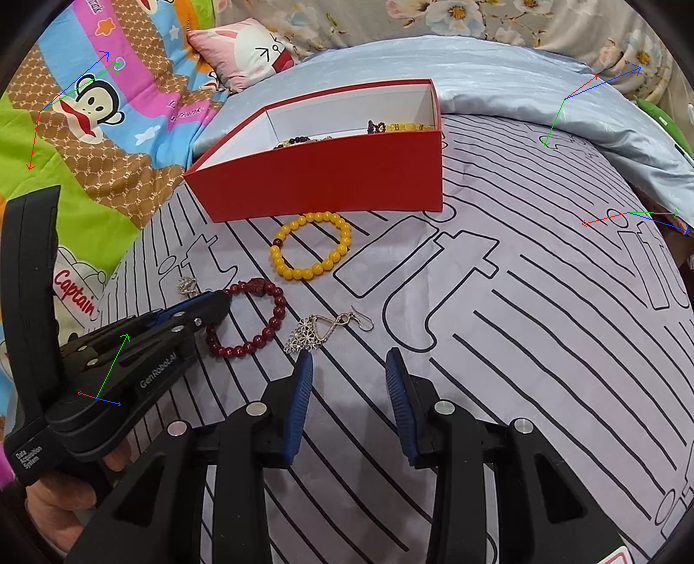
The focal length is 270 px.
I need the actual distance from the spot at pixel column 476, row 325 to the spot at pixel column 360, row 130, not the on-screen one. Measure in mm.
290

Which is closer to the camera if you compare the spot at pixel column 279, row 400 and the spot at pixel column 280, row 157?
spot at pixel column 279, row 400

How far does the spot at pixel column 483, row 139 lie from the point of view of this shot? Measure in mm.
238

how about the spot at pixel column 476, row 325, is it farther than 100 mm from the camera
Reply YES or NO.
YES

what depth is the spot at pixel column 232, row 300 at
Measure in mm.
189

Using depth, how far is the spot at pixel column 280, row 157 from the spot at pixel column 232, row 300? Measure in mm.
111

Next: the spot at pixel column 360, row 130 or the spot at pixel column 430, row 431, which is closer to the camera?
spot at pixel column 430, row 431

